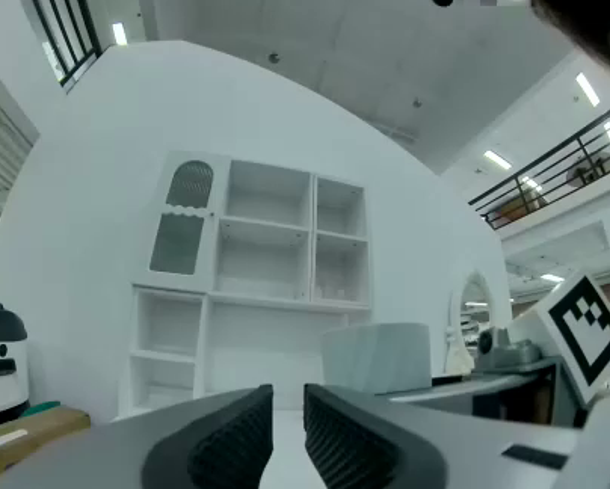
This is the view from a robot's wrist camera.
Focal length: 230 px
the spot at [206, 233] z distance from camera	85.1 centimetres
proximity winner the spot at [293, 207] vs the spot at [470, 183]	The spot at [293, 207]
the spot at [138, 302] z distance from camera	70.3 centimetres
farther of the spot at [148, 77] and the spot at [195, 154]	The spot at [148, 77]
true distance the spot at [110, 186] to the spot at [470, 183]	705.6 centimetres
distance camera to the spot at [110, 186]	104.6 centimetres
